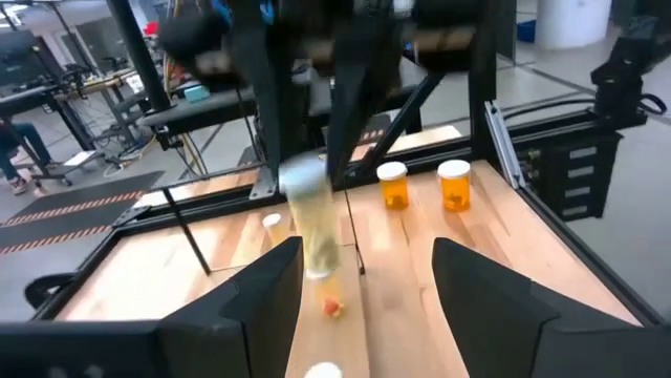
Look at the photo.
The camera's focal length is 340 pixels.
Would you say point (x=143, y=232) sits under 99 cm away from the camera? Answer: yes
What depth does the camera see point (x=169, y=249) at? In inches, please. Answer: approx. 23.4 in
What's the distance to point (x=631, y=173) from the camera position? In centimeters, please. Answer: approx. 174.1 cm
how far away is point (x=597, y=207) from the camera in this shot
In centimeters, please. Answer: approx. 65.3 cm
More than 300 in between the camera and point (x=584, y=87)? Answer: no
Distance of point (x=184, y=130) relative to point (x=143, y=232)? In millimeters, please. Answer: approx. 351 mm
